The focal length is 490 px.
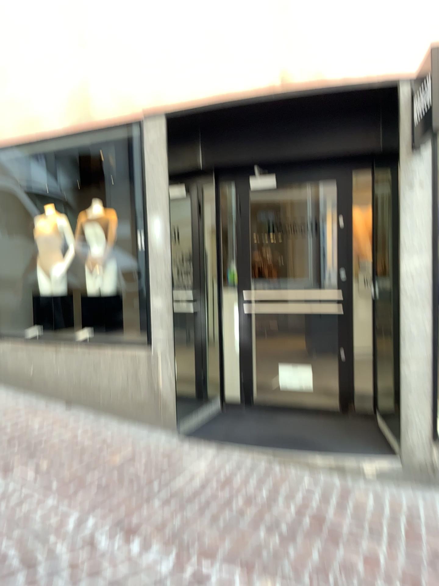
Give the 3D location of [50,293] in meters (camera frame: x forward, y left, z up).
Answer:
(4.84, 1.68, -0.02)

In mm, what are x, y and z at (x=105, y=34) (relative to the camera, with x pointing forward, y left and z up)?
(3957, 929, 2070)

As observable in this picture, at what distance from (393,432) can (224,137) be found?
2.78m

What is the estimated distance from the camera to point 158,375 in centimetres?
387

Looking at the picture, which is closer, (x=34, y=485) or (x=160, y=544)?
(x=160, y=544)

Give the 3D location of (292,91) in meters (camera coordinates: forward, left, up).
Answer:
(3.35, -0.49, 1.36)

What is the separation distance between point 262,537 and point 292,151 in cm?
284

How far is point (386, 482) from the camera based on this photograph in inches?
129

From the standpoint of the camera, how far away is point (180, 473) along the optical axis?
3266 mm

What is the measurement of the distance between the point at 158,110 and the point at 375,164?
1732mm

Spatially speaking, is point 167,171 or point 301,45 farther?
point 167,171

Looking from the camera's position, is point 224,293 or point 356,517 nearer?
point 356,517

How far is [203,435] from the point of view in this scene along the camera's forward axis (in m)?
3.94

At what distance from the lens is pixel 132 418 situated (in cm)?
407

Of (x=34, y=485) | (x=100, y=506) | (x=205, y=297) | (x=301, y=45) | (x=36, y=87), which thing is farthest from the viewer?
(x=205, y=297)

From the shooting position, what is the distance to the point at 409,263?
320 cm

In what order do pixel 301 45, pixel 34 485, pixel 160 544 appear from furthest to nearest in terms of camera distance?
pixel 301 45, pixel 34 485, pixel 160 544

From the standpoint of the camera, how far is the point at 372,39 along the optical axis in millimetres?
3213

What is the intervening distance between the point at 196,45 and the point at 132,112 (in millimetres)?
700

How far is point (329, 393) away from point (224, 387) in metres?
1.06

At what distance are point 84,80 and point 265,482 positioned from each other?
3430 mm

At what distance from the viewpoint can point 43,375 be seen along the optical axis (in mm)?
4473

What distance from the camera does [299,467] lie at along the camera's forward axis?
3430mm
